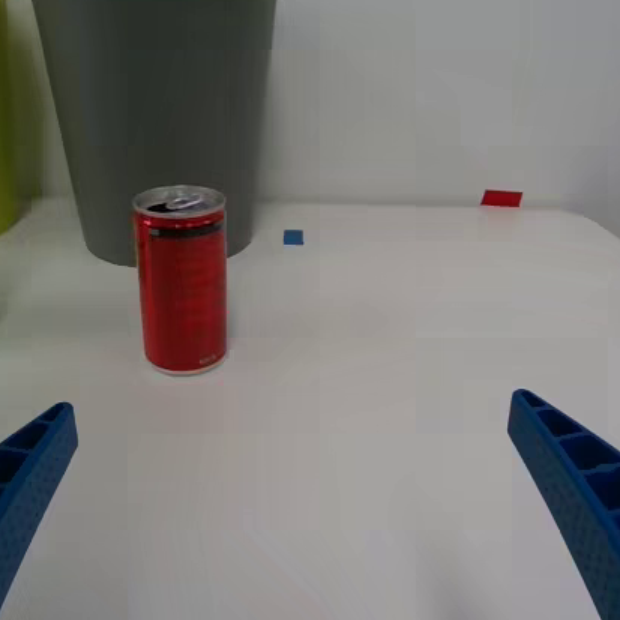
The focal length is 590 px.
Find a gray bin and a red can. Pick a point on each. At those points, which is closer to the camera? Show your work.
Gray bin: pixel (134, 83), depth ≈ 42.7 cm
Red can: pixel (179, 243), depth ≈ 32.4 cm
Comparison: 32.4 < 42.7
Closer to the camera: red can
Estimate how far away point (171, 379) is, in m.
0.35
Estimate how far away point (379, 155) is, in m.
0.66
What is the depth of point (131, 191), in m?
0.47
